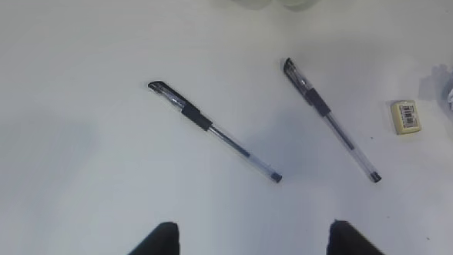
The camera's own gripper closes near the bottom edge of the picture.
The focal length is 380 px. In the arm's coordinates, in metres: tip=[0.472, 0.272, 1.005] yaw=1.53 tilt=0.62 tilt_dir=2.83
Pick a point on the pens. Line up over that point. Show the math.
Pens: pixel (214, 132)
Spot straight below the gripper: (202, 239)
Error right in the image ≈ 0.007 m
Error up in the image ≈ 0.098 m
Image right, in the arm's axes = (cos(yaw), sin(yaw)) = (cos(1.53), sin(1.53)) = (0.041, 0.999)
Image up, in the arm's axes = (-sin(yaw), cos(yaw)) = (-0.999, 0.041)
Move = error right · image right + error up · image up = 0.007 · (0.041, 0.999) + 0.098 · (-0.999, 0.041) = (-0.098, 0.011) m
Goal = tip + move = (0.472, 0.272) + (-0.098, 0.011) = (0.374, 0.283) m
Distance to move = √((-0.098)² + 0.011²) = 0.099 m
Lined up before the move (within 0.02 m)? 0.099 ≥ 0.02, so no
